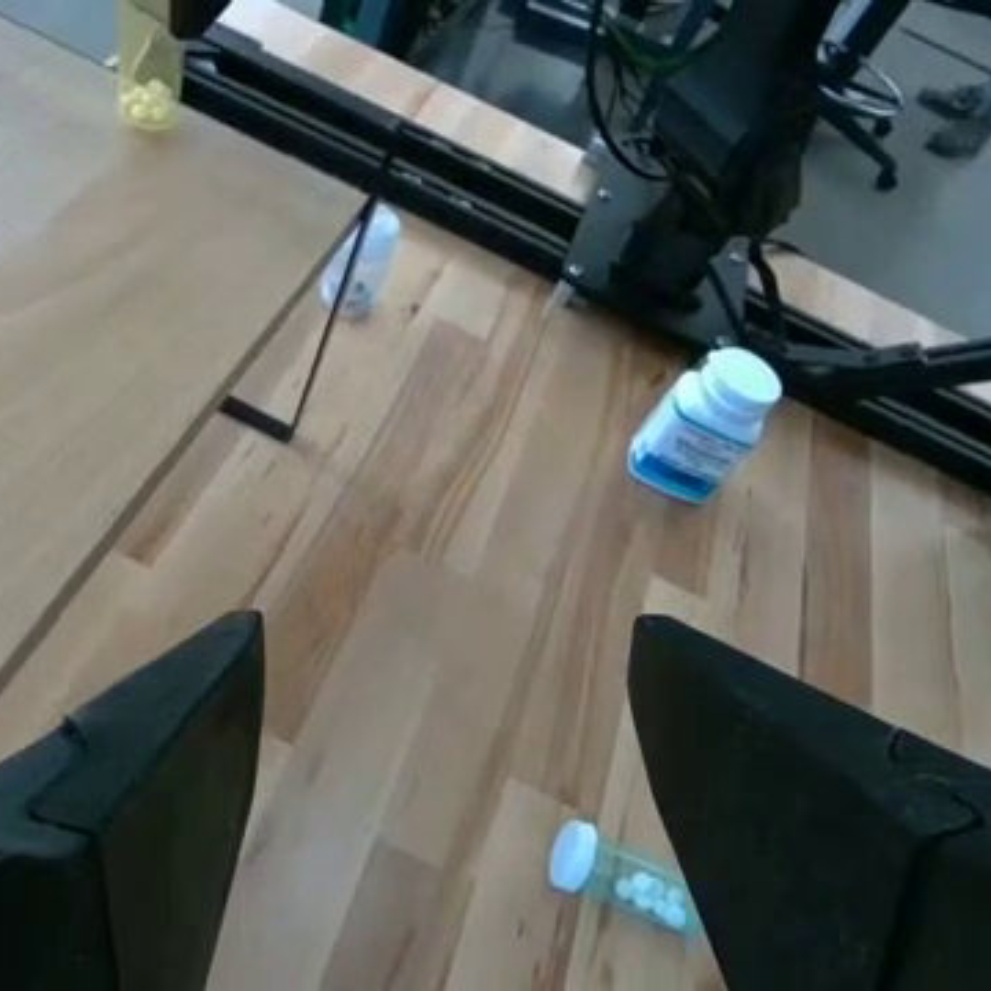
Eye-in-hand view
What advance is still needed to bring the fingertips level with the white cap @ <576, 840> (centimeters)? Format: JSON
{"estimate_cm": 19.3}
what is distance of the white bottle @ <697, 436> to the camera
Measure in centimeters. Format: JSON
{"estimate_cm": 47.8}
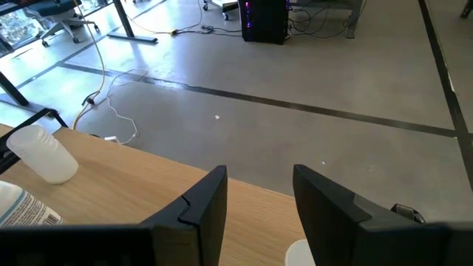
What advance is still needed to bring the fingertips level with the white bottle @ <24, 210> (centimeters)? Format: JSON
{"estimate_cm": 5.6}
